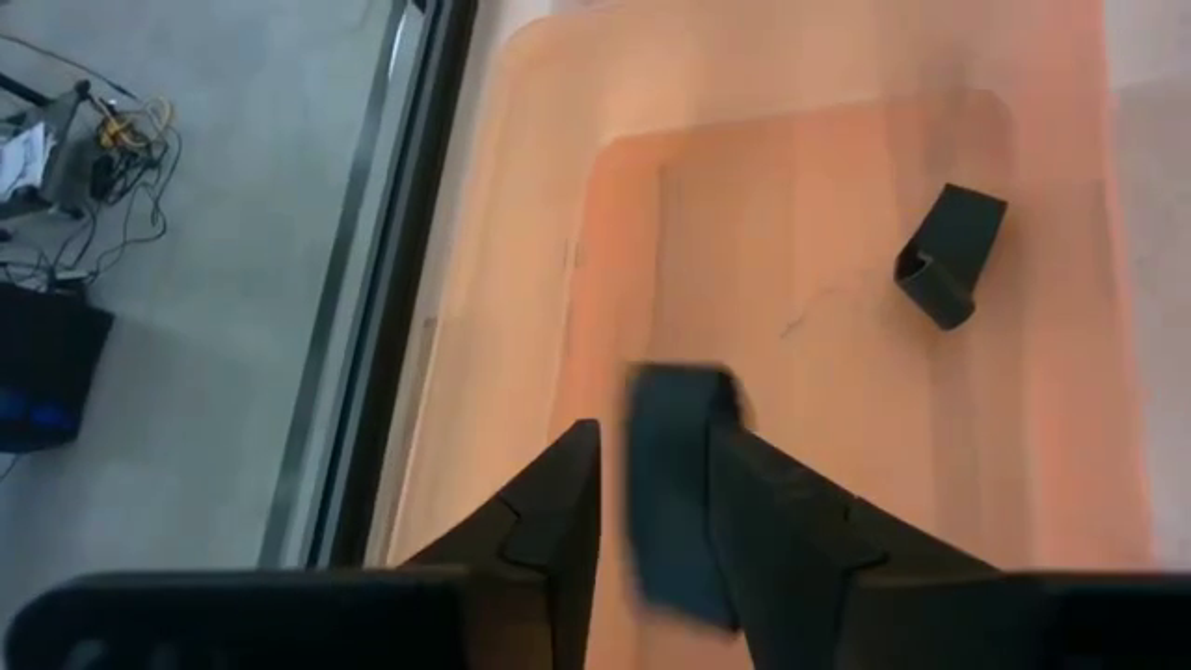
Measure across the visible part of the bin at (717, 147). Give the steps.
Physical span ≈ 26.8 cm
Edges: (421, 334), (1130, 334)
Span in the image = 1130 − 421 = 709 px
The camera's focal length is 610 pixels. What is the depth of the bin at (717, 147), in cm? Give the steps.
Distance = focal length × physical span ÷ span in the image = 610 × 26.8 ÷ 709 = 23.1 cm
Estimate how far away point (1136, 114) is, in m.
0.19
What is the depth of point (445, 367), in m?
0.28
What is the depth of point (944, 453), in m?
0.19
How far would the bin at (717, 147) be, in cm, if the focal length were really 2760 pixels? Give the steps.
Distance = focal length × physical span ÷ span in the image = 2760 × 26.8 ÷ 709 = 104.3 cm
